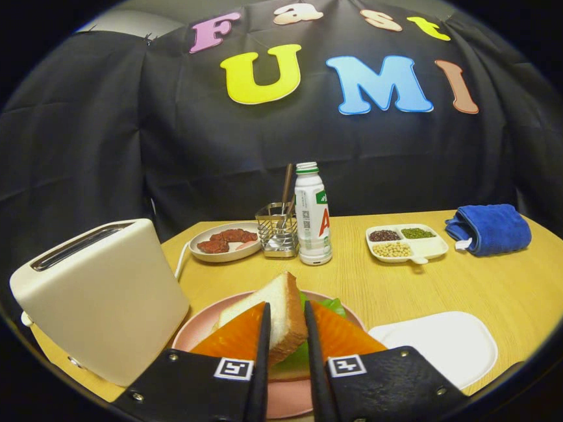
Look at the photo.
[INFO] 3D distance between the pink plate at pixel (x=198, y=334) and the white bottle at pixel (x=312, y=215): 26.7 cm
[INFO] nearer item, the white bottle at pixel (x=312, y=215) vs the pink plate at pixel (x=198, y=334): The pink plate
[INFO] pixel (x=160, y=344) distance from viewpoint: 16.8 cm
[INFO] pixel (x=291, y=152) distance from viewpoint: 68.1 cm
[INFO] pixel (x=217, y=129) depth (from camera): 70.9 cm
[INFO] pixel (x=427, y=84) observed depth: 49.5 cm
